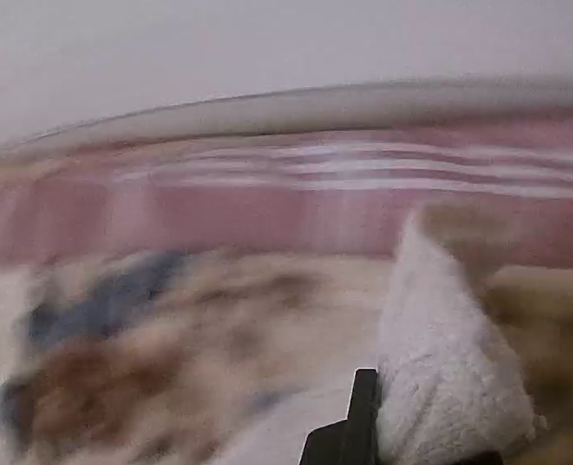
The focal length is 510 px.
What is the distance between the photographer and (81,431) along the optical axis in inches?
8.78

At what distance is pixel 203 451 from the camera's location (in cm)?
18.4

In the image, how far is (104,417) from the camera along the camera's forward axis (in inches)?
8.63

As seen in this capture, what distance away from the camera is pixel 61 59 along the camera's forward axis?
32.2cm

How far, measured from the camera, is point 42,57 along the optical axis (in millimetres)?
328
